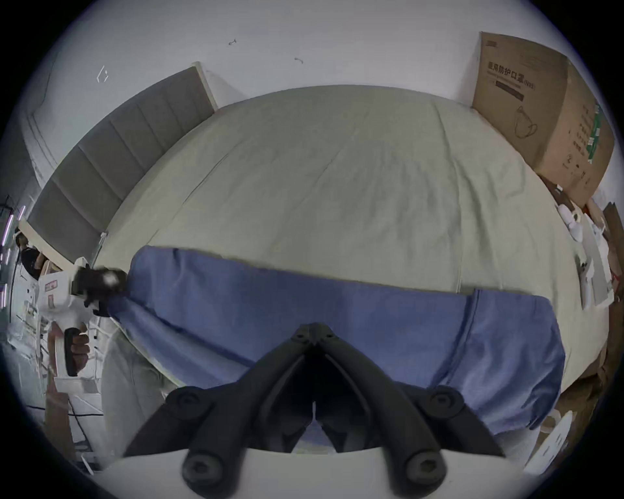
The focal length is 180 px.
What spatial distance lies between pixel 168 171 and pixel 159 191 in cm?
10.9

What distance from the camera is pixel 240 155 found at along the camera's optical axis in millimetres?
366

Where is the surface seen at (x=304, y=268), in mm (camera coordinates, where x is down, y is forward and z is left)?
(20, 203, 8)

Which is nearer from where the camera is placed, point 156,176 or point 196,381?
point 196,381

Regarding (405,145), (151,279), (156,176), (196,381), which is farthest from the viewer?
(156,176)

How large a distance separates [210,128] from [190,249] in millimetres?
643

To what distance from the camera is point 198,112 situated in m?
0.71

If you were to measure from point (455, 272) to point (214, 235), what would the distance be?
322 mm

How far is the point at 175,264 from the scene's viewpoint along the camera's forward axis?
230 millimetres

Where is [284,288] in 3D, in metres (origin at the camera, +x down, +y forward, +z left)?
(0.041, 0.189, 0.028)

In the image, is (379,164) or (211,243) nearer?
(211,243)

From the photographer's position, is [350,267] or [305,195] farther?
[305,195]

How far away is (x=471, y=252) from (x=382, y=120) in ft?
1.29

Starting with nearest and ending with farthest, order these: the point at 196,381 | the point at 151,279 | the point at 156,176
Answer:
the point at 196,381, the point at 151,279, the point at 156,176

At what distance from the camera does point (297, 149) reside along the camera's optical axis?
0.34m

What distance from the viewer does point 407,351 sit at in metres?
0.14

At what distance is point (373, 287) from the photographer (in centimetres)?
17.7

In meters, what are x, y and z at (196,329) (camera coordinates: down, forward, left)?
(0.094, 0.177, 0.136)

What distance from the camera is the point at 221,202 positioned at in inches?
11.35

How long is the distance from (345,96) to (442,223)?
62.9 cm

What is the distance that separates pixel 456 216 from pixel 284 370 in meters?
0.27

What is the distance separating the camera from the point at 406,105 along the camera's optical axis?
444 mm

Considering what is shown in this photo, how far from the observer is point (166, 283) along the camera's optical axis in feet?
0.71
